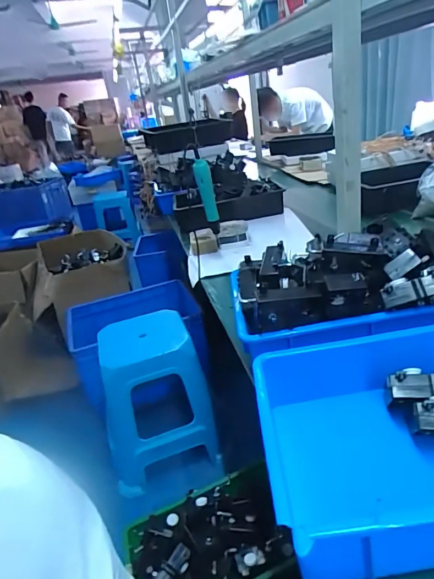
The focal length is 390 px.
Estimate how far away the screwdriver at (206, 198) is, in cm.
101.0
